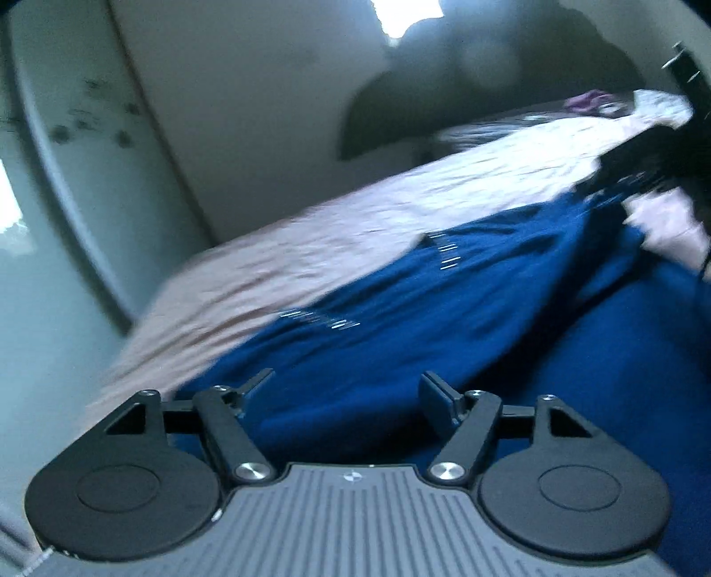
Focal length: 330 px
### What's the depth of the spot at pixel 480,207 in this frame? A rough figure will do.
40 cm

### Checking: how far is the spot at pixel 177,258 from my camera right now? A rough figure will do.
119 cm

### How far into the scene is the spot at pixel 262,84, counting from the camera? A rough figure will do.
122 cm

### Find the distance between the spot at pixel 480,207 and the spot at pixel 262,84. A rough figure will do.
130 cm

### What's the length of the vector from the spot at pixel 177,258 to the spot at pixel 344,224? A rough figure will do.
94 cm

### Need depth of the spot at pixel 344,224 from the camera. A rough figure will do.
53 cm

### Does the spot at pixel 125,134 sit beyond the 200 cm mark from the camera?
no

### At what distance from the camera does the spot at pixel 183,68 appear? A rough figure will do.
112 cm

